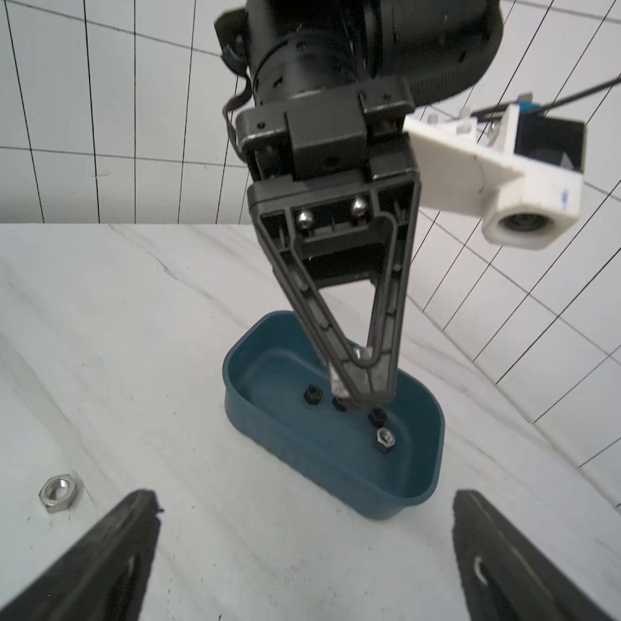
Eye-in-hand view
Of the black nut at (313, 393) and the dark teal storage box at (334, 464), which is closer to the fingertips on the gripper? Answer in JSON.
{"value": "dark teal storage box"}

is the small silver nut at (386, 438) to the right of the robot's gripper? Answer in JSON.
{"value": true}

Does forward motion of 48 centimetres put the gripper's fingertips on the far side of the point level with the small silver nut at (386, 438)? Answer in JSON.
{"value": true}

